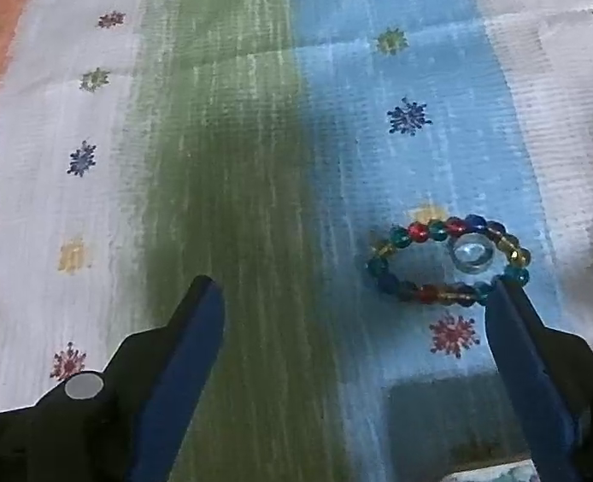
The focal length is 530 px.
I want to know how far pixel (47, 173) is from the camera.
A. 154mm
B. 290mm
B. 290mm
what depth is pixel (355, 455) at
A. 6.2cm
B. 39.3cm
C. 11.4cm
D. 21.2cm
D. 21.2cm
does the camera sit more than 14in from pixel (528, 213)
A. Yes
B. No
B. No
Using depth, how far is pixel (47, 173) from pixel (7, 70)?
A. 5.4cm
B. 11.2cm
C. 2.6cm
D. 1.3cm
B. 11.2cm
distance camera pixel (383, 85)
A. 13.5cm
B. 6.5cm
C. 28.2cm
C. 28.2cm
